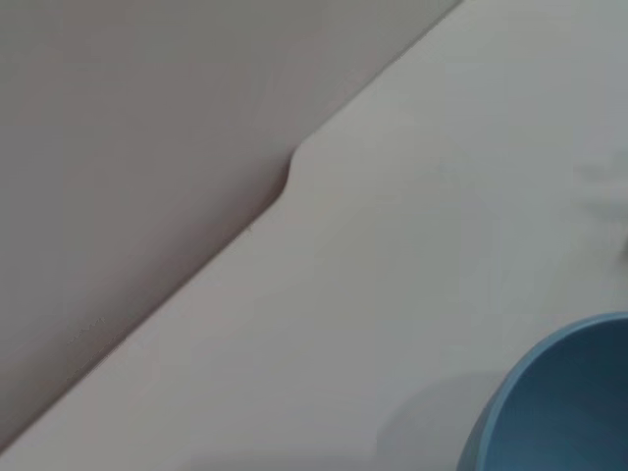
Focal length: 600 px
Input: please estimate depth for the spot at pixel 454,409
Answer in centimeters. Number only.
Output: 30.7
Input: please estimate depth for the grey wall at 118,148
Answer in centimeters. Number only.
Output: 31.3
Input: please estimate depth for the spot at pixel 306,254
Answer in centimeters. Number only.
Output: 38.4
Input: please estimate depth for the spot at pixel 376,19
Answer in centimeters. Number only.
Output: 45.7
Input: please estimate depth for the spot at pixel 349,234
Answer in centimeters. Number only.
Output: 39.1
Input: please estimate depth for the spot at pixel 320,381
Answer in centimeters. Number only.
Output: 32.4
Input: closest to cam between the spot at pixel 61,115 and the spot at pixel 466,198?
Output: spot at pixel 61,115
